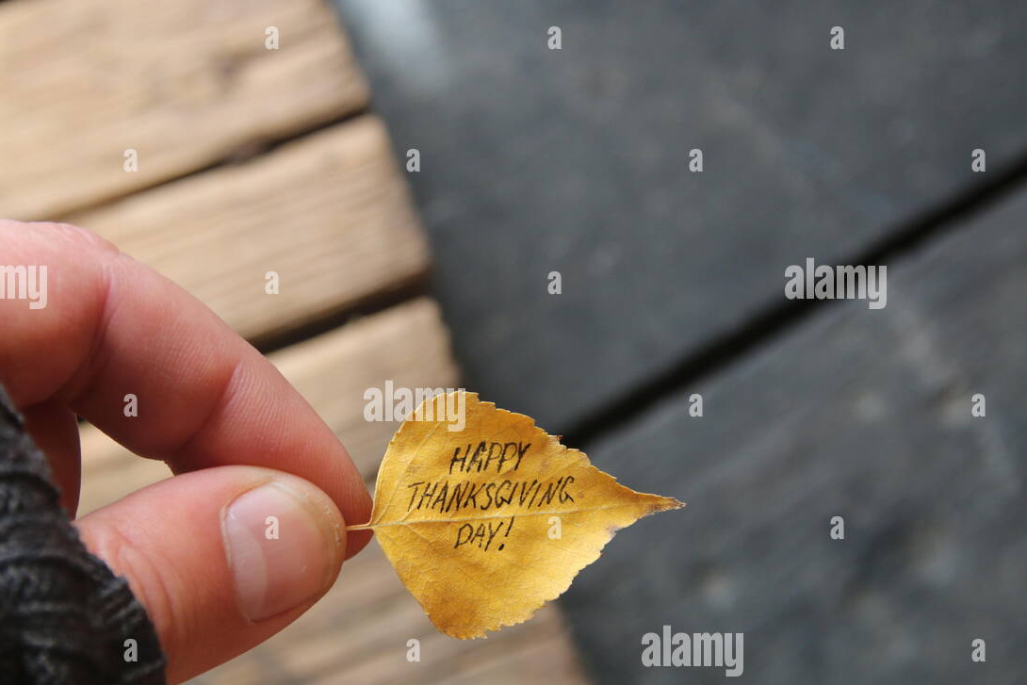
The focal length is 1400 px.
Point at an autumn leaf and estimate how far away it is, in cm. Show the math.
Position in the image: (492, 513)
Endpoints: (377, 494), (678, 506)
Size in the image = sqrt((678 - 377)^2 + (506 - 494)^2) = 301 px
Real size ≈ 4.2 cm
Depth = focal length * real size / size in the image = 1400 * 4.2 / 301 = 19.5 cm
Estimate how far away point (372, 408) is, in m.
0.275
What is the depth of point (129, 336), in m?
0.227
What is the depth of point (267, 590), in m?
0.202
